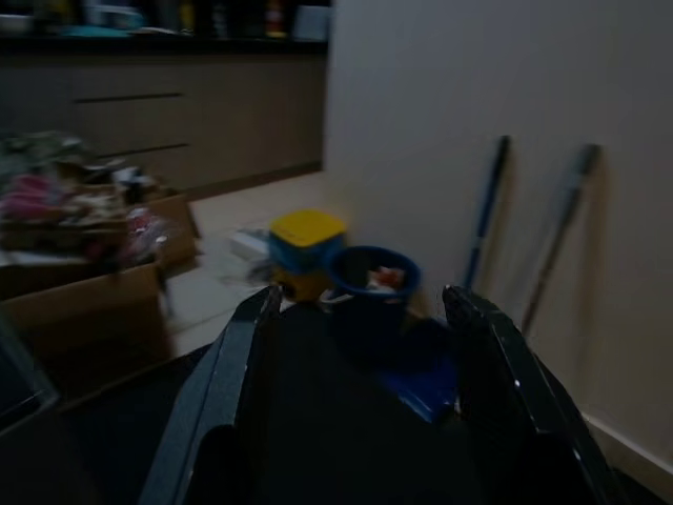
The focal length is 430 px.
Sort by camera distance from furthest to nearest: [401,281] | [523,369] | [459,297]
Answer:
[401,281] > [459,297] > [523,369]

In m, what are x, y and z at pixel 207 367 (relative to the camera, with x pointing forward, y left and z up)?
(0.078, 0.024, -0.021)

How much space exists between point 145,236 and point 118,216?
0.090 metres

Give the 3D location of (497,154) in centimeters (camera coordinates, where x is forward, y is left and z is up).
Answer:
(104.5, -38.8, 24.5)

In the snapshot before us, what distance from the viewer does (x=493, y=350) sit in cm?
8.4

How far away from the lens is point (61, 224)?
106.0 centimetres

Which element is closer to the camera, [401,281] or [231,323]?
[231,323]

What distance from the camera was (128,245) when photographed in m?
1.163

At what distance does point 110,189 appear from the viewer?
4.372 ft

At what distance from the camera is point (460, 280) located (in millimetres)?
1267

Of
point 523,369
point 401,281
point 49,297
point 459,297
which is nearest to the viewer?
point 523,369

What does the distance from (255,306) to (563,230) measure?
40.27 inches

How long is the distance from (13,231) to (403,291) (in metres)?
0.996

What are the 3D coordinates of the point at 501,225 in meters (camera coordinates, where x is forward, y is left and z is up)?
(1.116, -0.422, 0.074)

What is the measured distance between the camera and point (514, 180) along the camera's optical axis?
3.446 feet

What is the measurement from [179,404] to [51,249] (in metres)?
1.207

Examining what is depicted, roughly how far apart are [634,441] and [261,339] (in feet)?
4.141

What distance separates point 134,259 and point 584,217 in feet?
3.714

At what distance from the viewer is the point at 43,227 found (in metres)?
1.038

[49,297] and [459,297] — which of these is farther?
[49,297]

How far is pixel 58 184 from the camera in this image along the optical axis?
4.098 ft

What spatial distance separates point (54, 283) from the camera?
1049 millimetres
